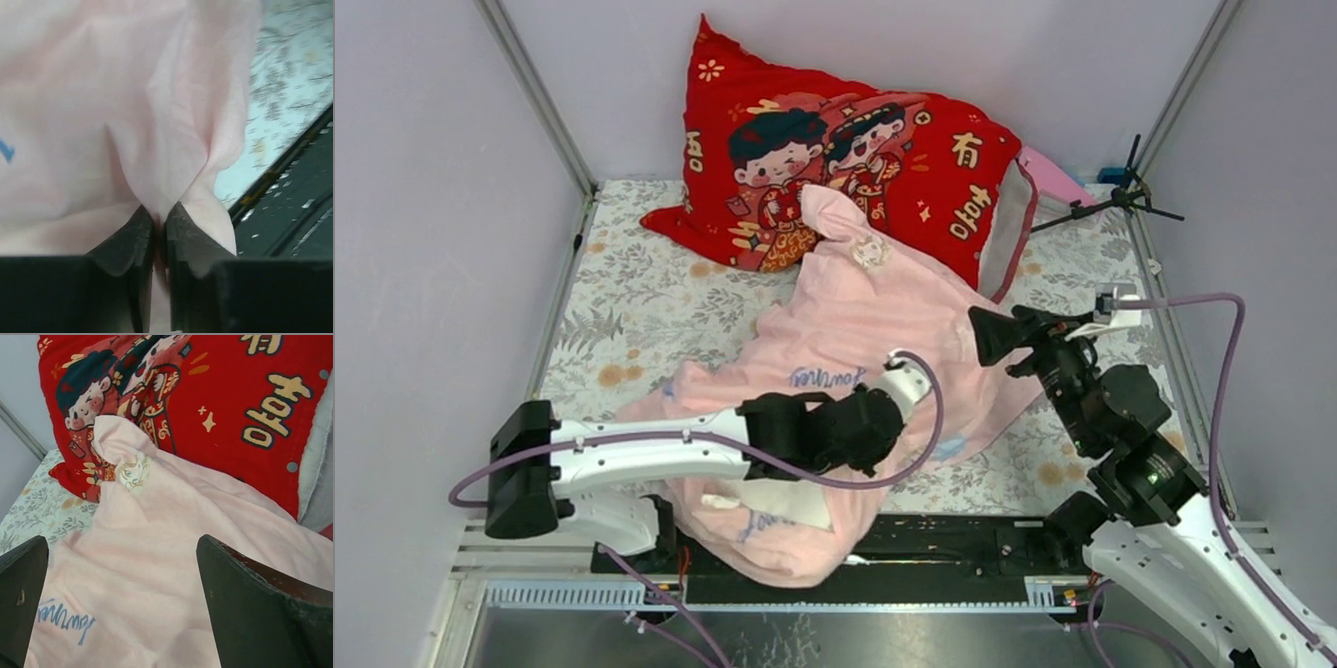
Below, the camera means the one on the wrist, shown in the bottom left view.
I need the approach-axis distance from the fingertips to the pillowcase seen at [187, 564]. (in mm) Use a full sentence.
Along the tool axis, the pillowcase seen at [187, 564] sits beyond the tool tip by 100 mm.
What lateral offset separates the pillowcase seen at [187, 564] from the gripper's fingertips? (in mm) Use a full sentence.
The TCP must translate sideways to align with the pillowcase seen at [187, 564], by 80 mm right.
